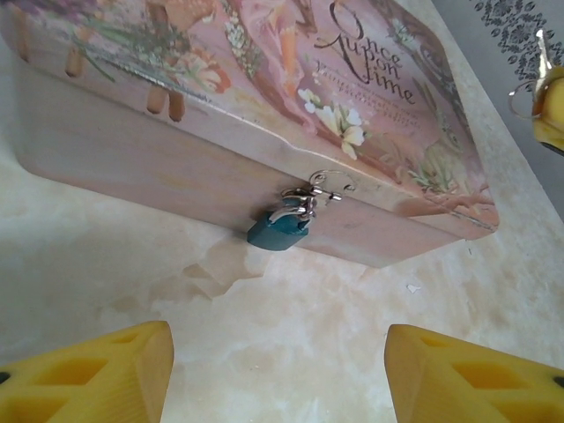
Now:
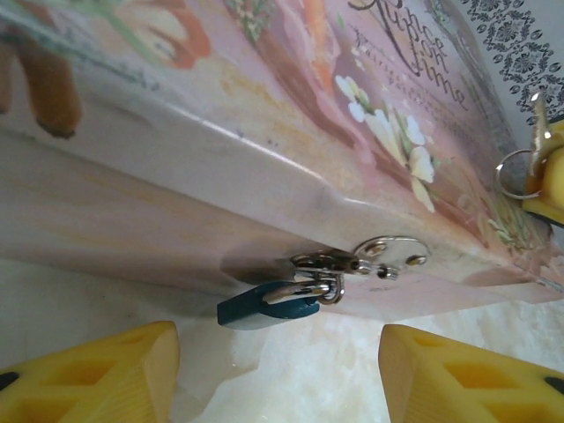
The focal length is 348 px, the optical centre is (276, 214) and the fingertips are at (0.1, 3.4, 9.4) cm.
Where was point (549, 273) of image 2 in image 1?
[467, 211]
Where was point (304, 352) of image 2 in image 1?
[297, 273]
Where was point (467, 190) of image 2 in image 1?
[392, 152]
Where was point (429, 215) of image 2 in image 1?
[351, 160]
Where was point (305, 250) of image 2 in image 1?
[287, 185]
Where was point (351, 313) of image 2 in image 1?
[337, 254]
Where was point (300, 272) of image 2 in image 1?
[287, 200]
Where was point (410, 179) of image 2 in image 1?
[341, 142]
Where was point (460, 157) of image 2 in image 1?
[393, 133]
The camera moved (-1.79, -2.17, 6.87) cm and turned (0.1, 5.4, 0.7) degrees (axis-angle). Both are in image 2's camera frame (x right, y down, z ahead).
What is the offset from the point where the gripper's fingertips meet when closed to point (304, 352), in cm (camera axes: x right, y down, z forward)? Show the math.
Same point in image 1: (297, 273)
Lens distortion: small
Corrected for the turn = (297, 273) rotated by (-0.1, -5.4, -0.7) degrees = (265, 273)
Disparity in y = 273 - 352 = -79 px
Pixels from centre = 273 - 214 = 59 px
Depth = (focal length * move down - pixels from centre * move ahead) / disparity = (348 * (-2.17) - 59 * 6.87) / (-79) = (-755.16 - 405.33) / (-79) = -1160.49 / (-79) = 14.7 cm
Right of the camera = (x - centre x) * depth / focal length = (304 - 276) * 14.7 / 348 = 1.2 cm
Down from the camera = (y - centre y) * depth / focal length = (352 - 214) * 14.7 / 348 = 5.8 cm
Offset = (right, down, depth) - fingertips = (1.2, 5.8, 14.7) - (0.1, 3.4, 9.4) = (1.1, 2.4, 5.3) cm
Between the fingers? no
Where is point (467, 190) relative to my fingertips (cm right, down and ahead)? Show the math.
Same point in image 1: (392, 152)
Lens distortion: small
Corrected for the turn = (392, 152) rotated by (-0.1, -5.4, -0.7) degrees = (356, 153)
Disparity in x = 356 - 467 = -111 px
Pixels from centre = 356 - 276 = 80 px
Depth = (focal length * move right - pixels from centre * move ahead) / disparity = (348 * (-1.79) - 80 * 6.87) / (-111) = (-622.92 - 549.6) / (-111) = -1172.52 / (-111) = 10.6 cm
Right of the camera = (x - centre x) * depth / focal length = (467 - 276) * 10.6 / 348 = 5.8 cm
Down from the camera = (y - centre y) * depth / focal length = (190 - 214) * 10.6 / 348 = -0.7 cm
Offset = (right, down, depth) - fingertips = (5.8, -0.7, 10.6) - (0.1, 3.4, 9.4) = (5.7, -4.1, 1.2) cm
Between the fingers? no
